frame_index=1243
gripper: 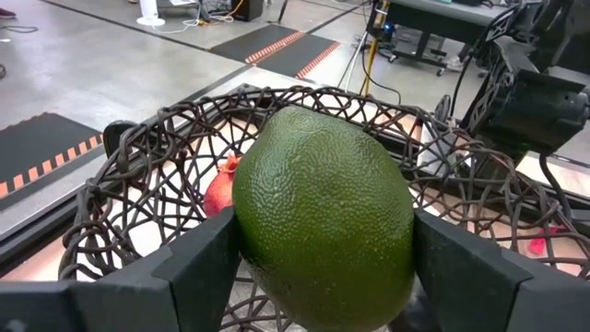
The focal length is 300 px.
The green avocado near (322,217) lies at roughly three inches from the camera.
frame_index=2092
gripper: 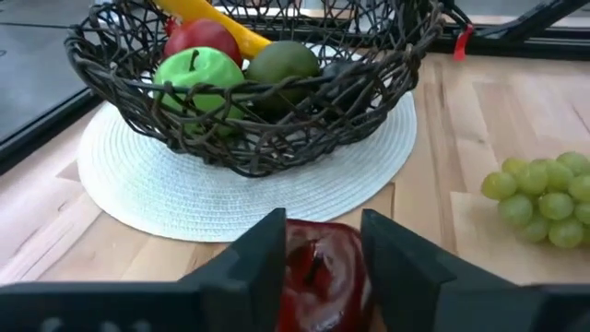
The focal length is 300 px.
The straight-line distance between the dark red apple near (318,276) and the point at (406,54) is six inches.
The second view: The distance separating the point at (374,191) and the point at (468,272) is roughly seven inches.
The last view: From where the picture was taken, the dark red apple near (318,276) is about four inches away.
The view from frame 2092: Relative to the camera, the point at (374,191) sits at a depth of ten inches.
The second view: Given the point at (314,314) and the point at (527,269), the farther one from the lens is the point at (527,269).
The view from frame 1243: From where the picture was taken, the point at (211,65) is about one hundred three inches away.
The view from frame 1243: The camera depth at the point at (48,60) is ninety-one inches.
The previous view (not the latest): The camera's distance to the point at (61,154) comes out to sixty-one inches.
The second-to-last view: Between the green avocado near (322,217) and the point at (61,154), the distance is seventy-six inches.
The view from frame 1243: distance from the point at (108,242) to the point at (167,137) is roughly four inches
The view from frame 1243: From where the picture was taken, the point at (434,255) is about three inches away.
